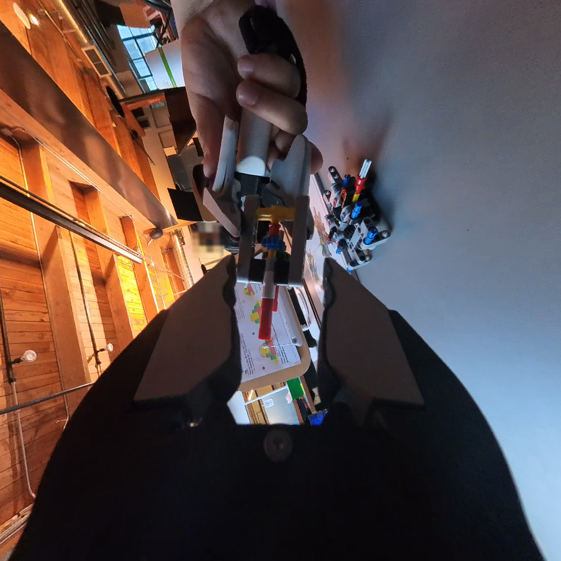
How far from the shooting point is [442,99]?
0.12 meters

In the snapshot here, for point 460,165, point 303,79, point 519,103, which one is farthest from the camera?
point 303,79

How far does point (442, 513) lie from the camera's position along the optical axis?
0.135 ft

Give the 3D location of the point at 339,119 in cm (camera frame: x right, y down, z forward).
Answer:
(5.2, -14.0, 20.5)

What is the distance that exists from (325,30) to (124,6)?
12.577 feet

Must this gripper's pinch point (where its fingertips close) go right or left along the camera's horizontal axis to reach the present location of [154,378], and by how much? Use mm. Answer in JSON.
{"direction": "left", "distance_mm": 35}

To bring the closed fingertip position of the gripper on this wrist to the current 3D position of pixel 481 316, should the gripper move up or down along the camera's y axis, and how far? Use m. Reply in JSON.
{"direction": "down", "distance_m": 0.035}

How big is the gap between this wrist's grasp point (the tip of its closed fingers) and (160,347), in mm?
93

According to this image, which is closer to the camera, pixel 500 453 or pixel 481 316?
pixel 500 453

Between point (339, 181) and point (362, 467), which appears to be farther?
point (339, 181)

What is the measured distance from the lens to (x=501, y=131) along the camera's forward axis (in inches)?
3.82

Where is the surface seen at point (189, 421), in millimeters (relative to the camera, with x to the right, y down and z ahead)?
(-25, 39, 65)

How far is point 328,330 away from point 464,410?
0.134 ft

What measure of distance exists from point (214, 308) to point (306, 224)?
8.2 centimetres

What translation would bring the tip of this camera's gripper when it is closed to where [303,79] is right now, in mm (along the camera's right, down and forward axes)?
(19, -145, 35)

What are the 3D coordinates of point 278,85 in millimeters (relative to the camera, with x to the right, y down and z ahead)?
(-2, -141, 170)

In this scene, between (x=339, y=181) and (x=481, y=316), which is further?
(x=339, y=181)

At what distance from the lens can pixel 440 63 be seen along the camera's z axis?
0.365 feet

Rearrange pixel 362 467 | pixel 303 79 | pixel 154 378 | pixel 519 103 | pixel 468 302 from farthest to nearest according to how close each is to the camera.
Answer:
1. pixel 303 79
2. pixel 468 302
3. pixel 519 103
4. pixel 154 378
5. pixel 362 467

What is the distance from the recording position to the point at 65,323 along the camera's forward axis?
3087 mm

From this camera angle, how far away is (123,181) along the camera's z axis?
4.98 metres

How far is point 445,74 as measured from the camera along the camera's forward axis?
11.0 cm

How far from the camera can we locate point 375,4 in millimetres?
134

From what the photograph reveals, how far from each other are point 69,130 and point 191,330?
540.3cm

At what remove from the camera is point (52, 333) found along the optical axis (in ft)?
10.01

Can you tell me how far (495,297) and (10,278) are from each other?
13.810 ft

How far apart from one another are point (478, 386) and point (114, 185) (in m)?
6.22
